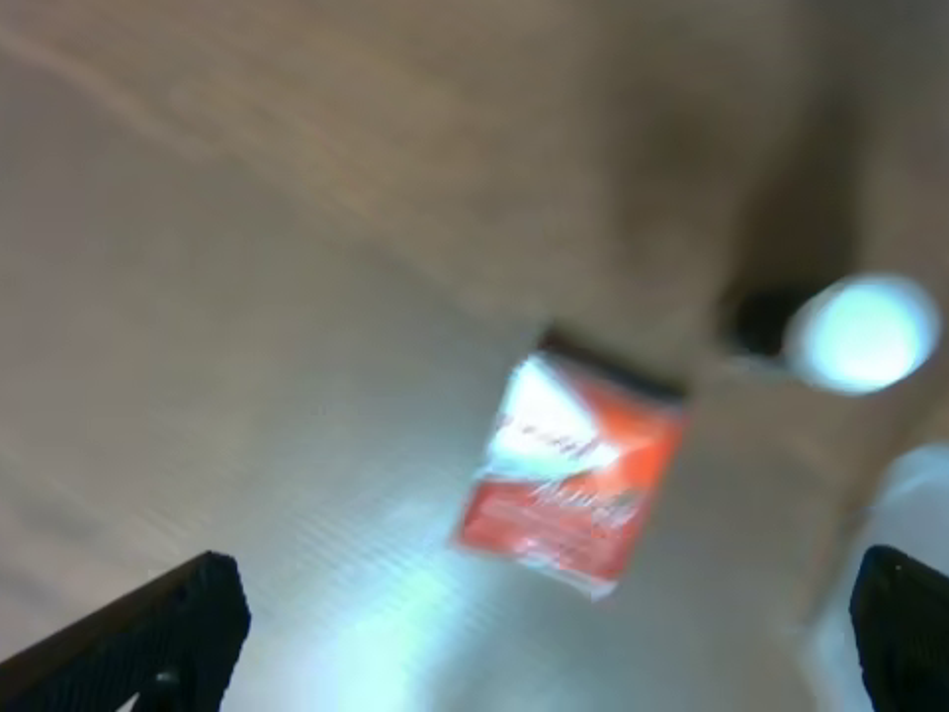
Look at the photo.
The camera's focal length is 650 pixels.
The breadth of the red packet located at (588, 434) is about 6.9 centimeters.
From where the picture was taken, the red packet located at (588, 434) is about 25.6 centimeters away.
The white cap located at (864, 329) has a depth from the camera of 17.1 centimeters.
